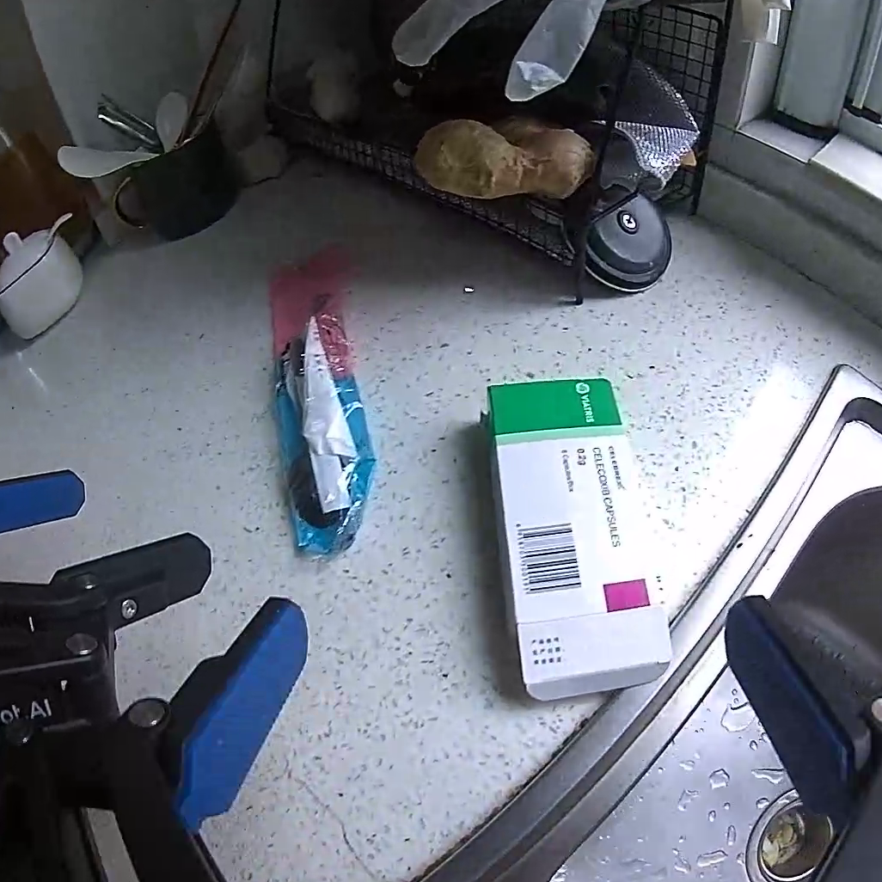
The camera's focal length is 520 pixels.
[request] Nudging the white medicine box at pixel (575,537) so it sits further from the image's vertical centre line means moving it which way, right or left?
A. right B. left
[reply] A
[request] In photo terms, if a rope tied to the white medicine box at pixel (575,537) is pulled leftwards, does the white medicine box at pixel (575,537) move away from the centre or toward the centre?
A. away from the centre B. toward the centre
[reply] B
